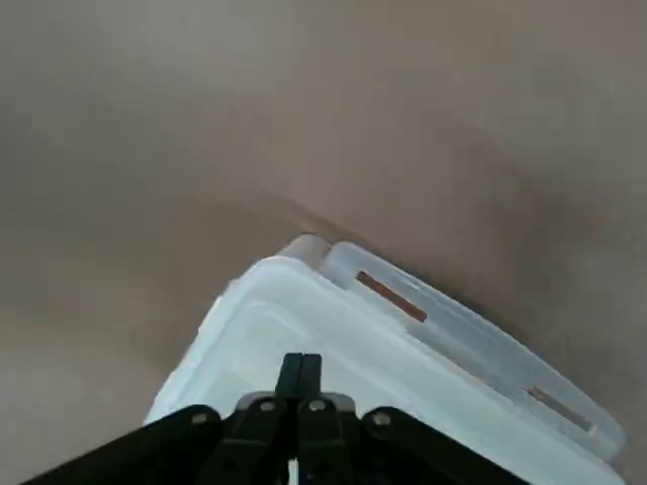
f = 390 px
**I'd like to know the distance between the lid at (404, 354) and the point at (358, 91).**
Roughly 17.8 centimeters in a straight line.

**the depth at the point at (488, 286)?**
Maybe 28.5 centimeters.

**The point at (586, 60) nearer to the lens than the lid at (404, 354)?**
no

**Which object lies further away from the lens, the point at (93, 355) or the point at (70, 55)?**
The point at (93, 355) sits farther back.

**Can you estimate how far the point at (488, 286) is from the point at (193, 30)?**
Approximately 27.3 centimeters.

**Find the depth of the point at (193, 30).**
That's 26.4 centimeters.

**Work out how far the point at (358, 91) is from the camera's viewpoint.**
Estimated at 26.3 centimeters.

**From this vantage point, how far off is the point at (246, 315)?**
Roughly 16.0 centimeters.

